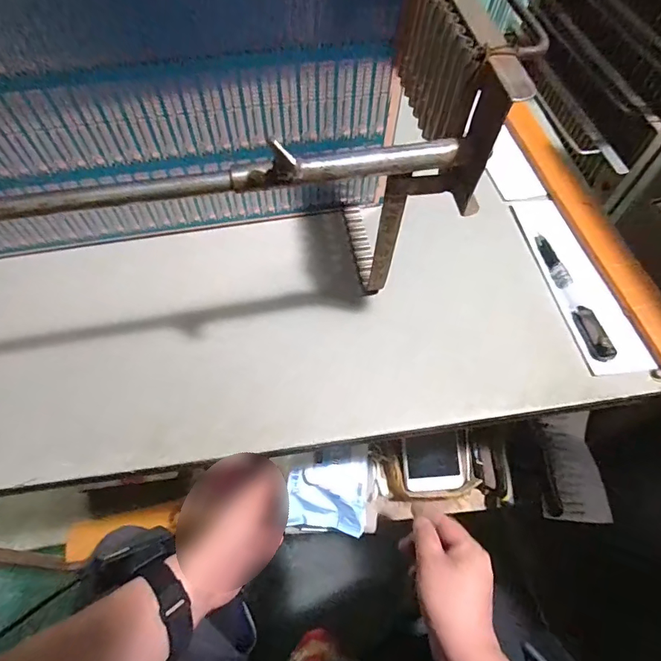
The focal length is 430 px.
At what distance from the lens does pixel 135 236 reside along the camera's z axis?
1.484ft

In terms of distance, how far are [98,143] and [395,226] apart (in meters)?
0.26

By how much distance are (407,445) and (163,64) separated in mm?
479

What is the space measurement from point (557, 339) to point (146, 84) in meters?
0.41

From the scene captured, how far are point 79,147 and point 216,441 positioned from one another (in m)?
0.27

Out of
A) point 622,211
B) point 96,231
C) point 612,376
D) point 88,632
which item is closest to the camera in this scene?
point 88,632

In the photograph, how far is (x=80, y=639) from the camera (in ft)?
1.04

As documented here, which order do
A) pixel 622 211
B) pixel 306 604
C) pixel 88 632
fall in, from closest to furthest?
pixel 88 632 → pixel 622 211 → pixel 306 604

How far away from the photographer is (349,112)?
378 mm

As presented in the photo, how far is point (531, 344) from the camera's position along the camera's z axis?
1.317 ft

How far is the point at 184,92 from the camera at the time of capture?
0.34 metres

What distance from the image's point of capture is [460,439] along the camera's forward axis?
56.4 cm

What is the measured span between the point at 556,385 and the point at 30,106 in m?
0.48

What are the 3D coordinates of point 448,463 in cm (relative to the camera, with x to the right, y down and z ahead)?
(15.2, 17.1, 55.5)

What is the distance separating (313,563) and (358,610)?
142mm

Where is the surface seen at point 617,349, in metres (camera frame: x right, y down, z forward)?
(0.257, 0.017, 0.386)

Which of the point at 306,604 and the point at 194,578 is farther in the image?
the point at 306,604

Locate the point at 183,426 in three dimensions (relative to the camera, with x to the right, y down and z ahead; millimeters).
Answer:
(-124, 81, 363)

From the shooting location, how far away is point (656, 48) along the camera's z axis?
1.839 feet

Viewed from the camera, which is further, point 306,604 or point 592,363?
point 306,604

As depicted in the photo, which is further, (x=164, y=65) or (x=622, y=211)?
(x=622, y=211)

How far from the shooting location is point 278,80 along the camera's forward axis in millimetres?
348

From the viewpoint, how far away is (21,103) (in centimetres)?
32.1
